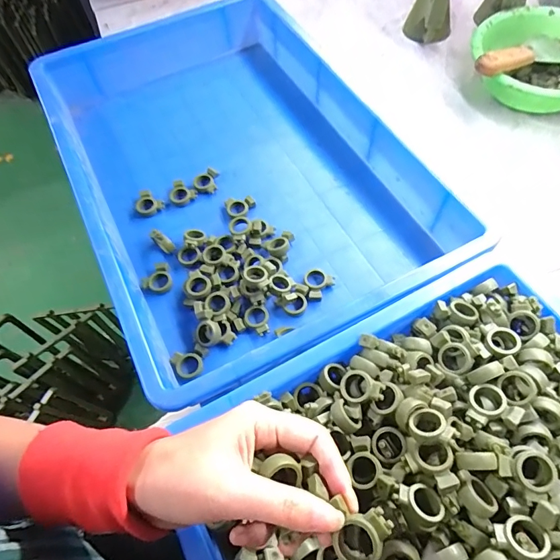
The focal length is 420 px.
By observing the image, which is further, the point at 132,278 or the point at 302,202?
the point at 302,202

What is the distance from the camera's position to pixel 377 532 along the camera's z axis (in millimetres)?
224

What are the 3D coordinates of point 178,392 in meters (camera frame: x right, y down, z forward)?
(-0.085, 0.095, 0.349)

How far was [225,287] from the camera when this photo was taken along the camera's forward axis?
47.7cm

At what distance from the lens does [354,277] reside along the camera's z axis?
48.2 cm

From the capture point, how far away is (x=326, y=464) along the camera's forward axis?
9.83 inches

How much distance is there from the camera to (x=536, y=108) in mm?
582

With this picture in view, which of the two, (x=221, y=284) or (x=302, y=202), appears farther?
(x=302, y=202)

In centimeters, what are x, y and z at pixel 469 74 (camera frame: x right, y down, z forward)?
(29.5, -31.8, 65.4)

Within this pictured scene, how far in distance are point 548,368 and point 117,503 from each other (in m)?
0.333

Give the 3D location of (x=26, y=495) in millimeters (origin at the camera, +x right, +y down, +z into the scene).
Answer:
(-164, 140, 265)

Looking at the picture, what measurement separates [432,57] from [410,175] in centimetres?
30.9

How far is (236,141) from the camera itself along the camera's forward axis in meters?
0.608

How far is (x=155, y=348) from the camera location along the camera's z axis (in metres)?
0.405

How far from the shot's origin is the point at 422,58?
0.679m

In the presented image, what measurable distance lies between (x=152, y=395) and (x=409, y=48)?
0.669 metres

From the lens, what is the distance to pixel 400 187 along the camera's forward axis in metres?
0.521

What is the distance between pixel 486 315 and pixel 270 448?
0.792 ft

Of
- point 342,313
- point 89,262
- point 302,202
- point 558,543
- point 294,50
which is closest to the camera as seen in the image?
point 558,543

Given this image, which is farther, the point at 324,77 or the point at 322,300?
the point at 324,77

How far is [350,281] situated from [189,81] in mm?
466

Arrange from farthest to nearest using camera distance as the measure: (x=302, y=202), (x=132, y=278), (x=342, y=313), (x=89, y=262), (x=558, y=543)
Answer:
1. (x=89, y=262)
2. (x=302, y=202)
3. (x=132, y=278)
4. (x=342, y=313)
5. (x=558, y=543)

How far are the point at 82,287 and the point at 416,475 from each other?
142.8 centimetres
